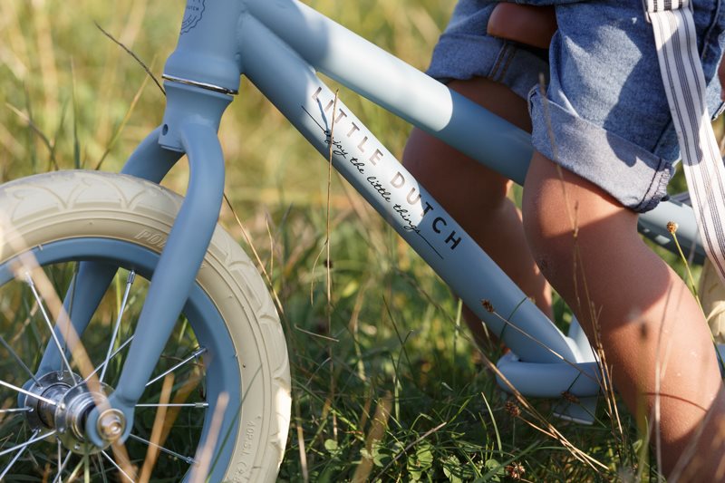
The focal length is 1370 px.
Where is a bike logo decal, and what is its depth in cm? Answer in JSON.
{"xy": [384, 176], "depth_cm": 88.4}
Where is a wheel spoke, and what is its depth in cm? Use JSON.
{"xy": [118, 323], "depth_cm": 83.0}
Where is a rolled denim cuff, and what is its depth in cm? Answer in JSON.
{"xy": [598, 155], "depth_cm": 83.9}
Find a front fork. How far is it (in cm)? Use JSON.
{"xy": [176, 253], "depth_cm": 79.3}
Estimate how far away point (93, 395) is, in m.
0.800
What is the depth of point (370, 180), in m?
0.882
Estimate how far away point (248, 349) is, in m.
0.847
